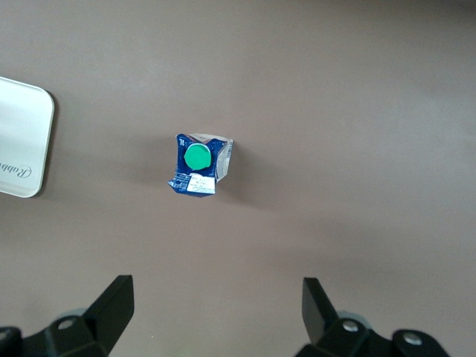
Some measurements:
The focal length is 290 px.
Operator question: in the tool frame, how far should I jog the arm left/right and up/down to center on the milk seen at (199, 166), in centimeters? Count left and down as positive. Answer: [3.9, -5.3]
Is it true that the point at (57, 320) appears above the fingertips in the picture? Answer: no
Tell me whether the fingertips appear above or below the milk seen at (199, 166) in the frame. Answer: below
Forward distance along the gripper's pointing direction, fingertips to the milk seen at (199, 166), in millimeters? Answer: 214
